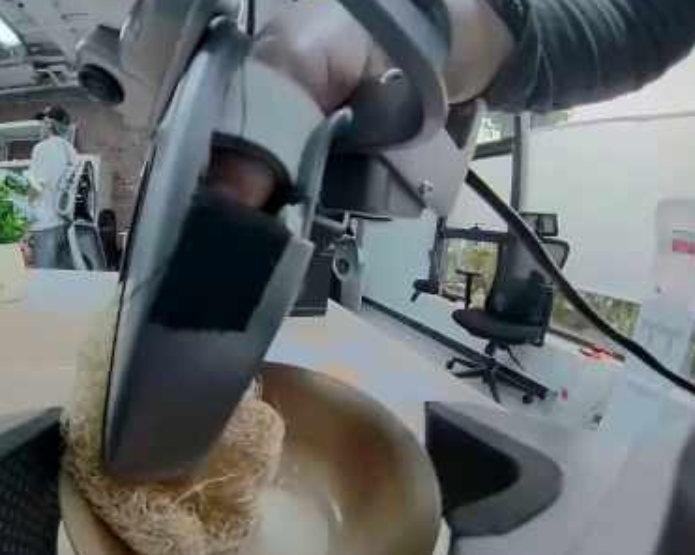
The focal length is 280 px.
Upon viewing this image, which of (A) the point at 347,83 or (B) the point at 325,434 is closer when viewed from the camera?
(A) the point at 347,83

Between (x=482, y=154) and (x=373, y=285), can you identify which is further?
(x=373, y=285)

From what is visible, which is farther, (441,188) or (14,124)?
(14,124)

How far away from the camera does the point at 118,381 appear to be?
49 millimetres

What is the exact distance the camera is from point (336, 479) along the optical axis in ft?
0.370

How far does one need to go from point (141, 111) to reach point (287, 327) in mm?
278

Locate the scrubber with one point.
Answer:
[184, 497]

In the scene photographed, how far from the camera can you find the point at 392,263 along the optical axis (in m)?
3.603

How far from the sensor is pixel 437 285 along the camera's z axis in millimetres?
3121

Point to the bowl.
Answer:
(343, 552)

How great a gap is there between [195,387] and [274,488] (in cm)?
8.7

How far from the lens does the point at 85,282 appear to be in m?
0.339

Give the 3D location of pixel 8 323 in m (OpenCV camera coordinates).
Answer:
(-0.338, 0.050, 0.154)

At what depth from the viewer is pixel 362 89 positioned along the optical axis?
0.346ft

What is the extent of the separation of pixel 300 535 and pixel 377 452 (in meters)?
0.048

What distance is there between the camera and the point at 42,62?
4.599 ft

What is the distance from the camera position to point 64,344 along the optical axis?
6.58 inches

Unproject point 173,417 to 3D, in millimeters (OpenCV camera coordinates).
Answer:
(-43, 38, 60)

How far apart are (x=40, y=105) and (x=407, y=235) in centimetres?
465.4
